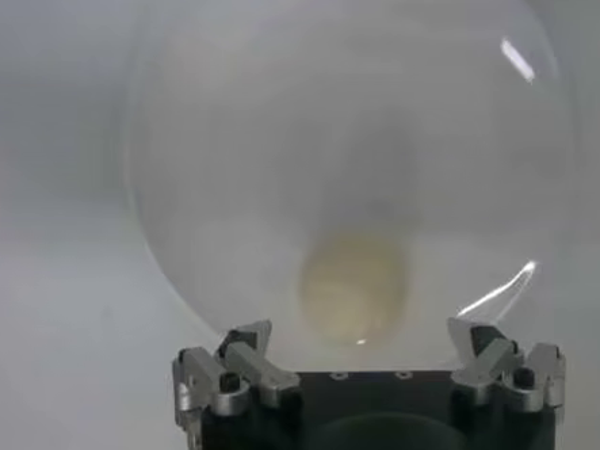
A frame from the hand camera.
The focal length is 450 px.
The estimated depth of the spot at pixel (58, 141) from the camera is 314 mm.
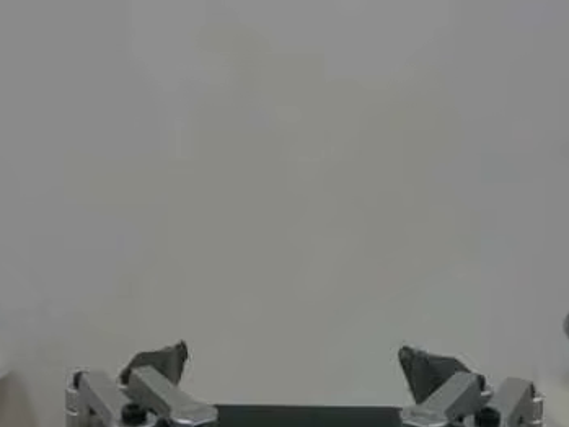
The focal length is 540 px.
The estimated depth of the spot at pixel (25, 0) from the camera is 673 mm.
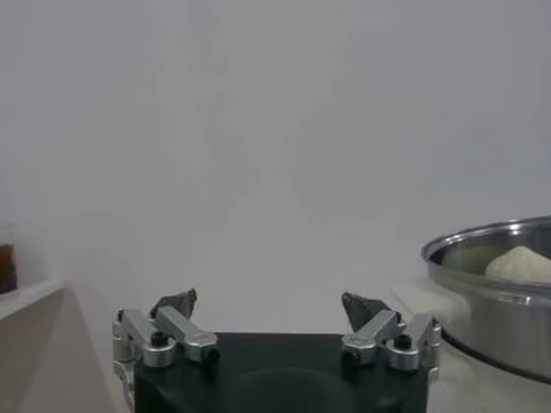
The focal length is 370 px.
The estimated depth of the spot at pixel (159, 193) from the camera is 683 mm.
